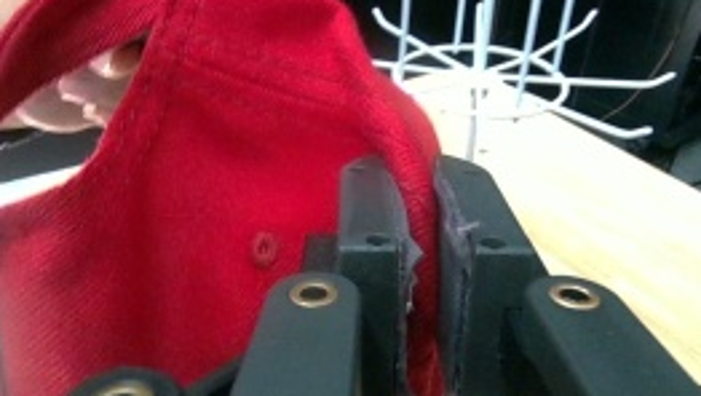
[request] is the spot at pixel 244,159 behind the spot at pixel 584,218 depth-wise
Return JSON.
[reply] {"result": false}
[request] How far into the scene is the spot at pixel 210,252, counting from the camera? I need it in centimetres. Return JSON.
[reply] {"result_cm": 13.9}
[request] The spot at pixel 383,108 is less than 17 cm from camera, true? Return JSON.
[reply] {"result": true}
